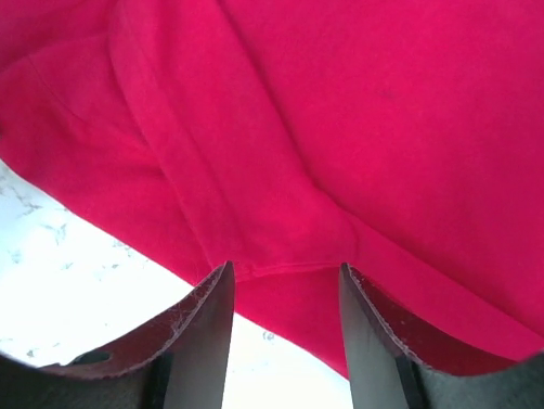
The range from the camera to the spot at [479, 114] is 22.4 cm.
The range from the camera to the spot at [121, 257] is 23.9 cm.
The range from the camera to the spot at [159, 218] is 23.2 cm.
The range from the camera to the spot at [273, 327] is 22.2 cm.
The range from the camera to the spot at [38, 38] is 24.3 cm.
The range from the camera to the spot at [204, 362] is 9.9 cm.
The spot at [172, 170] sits 23.0 cm from the camera.
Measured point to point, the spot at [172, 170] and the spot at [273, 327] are 9.9 cm apart.
